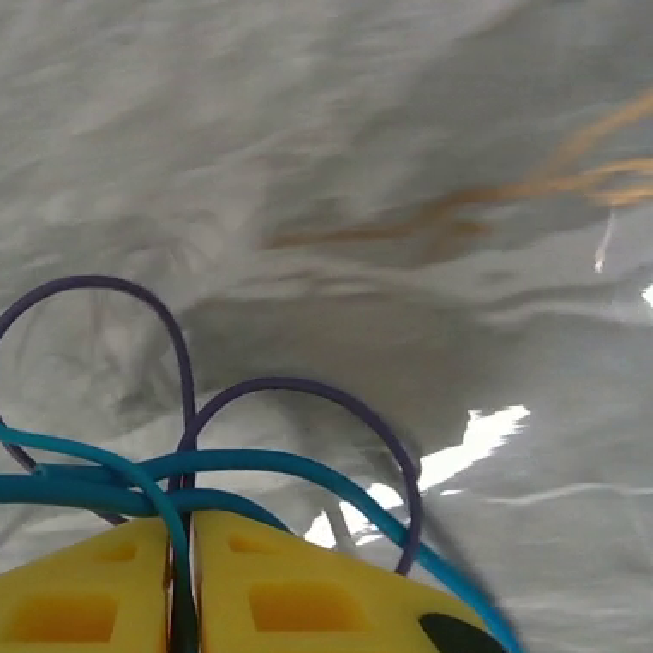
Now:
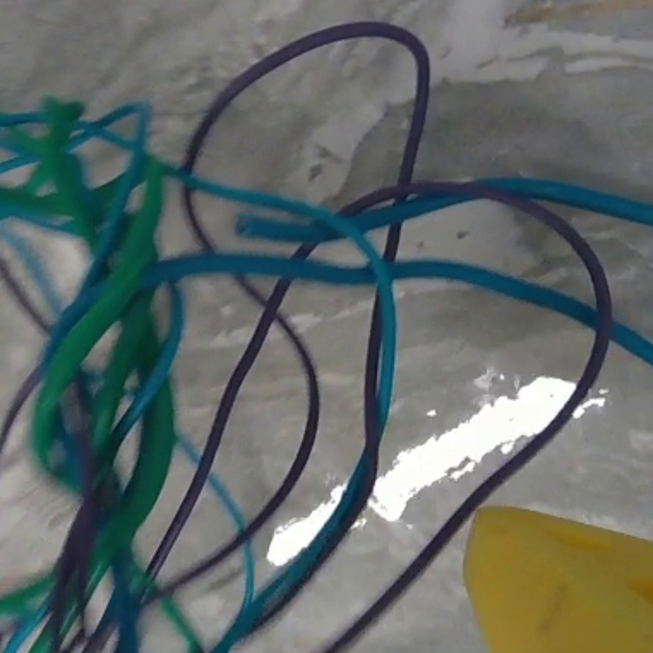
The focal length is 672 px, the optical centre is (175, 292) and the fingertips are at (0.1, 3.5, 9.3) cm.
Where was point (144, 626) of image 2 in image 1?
out of view
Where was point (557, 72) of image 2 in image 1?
[317, 294]
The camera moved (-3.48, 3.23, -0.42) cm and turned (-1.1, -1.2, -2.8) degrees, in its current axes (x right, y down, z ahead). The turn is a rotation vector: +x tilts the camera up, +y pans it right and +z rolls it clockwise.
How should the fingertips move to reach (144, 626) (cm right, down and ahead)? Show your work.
Same point in image 1: out of view, so can't triangulate
Depth by eye ≈ 17.7 cm
Right of the camera = (x − centre x) × depth / focal length = (144 − 175) × 17.7 / 672 = -0.8 cm
Down from the camera = (y − centre y) × depth / focal length = (626 − 292) × 17.7 / 672 = 8.8 cm
From the fingertips = (right, down, depth) − fingertips = (-0.8, 8.8, 17.7) − (0.1, 3.5, 9.3) = (-0.9, 5.3, 8.4) cm
If I closed now, would that point be between the fingertips? no
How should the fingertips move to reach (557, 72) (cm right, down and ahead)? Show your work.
Same point in image 1: (317, 294)
Lens distortion: small
With the camera's turn undone = (317, 294) rotated by (1.1, 1.2, 2.8) degrees = (332, 288)
Shift in x = 332 − 557 = -225 px
Pixels from centre = 332 − 175 = 157 px
Depth = (focal length × move right − pixels from centre × move ahead) / shift = (672 × (-3.48) − 157 × (-0.42)) / (-225) = (-2338.56 − (-65.94)) / (-225) = -2272.62 / (-225) = 10.1 cm
Right of the camera = (x − centre x) × depth / focal length = (557 − 175) × 10.1 / 672 = 5.7 cm
Down from the camera = (y − centre y) × depth / focal length = (72 − 292) × 10.1 / 672 = -3.3 cm
From the fingertips = (right, down, depth) − fingertips = (5.7, -3.3, 10.1) − (0.1, 3.5, 9.3) = (5.6, -6.8, 0.8) cm
If I closed now, would that point be between the fingertips? no
